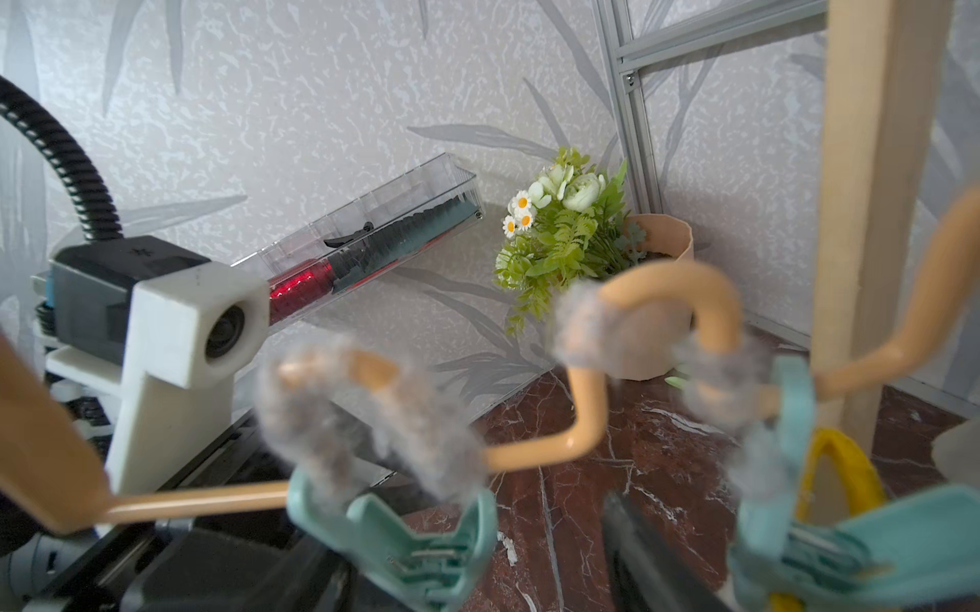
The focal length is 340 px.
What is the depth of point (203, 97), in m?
0.417
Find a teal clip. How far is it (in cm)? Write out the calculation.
Position in the image: (434, 587)
Edge pixels: (313, 535), (491, 554)
Size in pixels = √((491 - 313)² + (554 - 535)²) = 179 px
Physical size ≈ 3.8 cm
Depth = focal length · physical size / size in pixels = 340 · 3.8 / 179 = 7.2 cm
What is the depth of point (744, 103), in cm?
41.9
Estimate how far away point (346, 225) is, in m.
0.511
